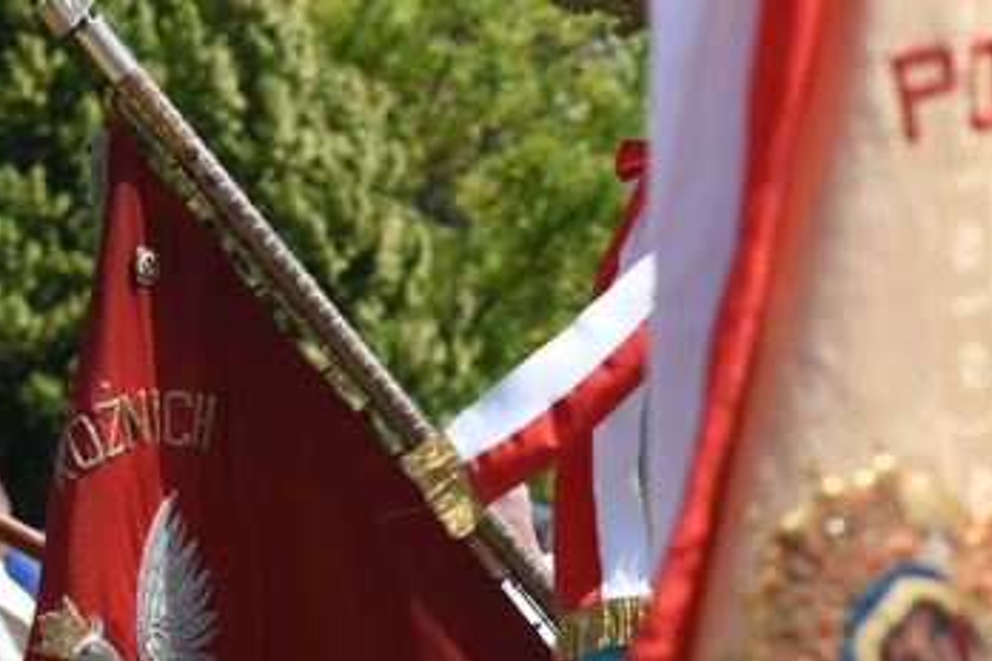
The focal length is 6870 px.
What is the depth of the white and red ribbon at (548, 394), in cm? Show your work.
Edge pixels: (458, 457), (654, 286)
Actual size: about 29.1 cm
Apparent size = sqrt((654 - 458)^2 + (457 - 286)^2) = 260 px
Depth = focal length * actual size / apparent size = 6870 * 29.1 / 260 = 768.9 cm
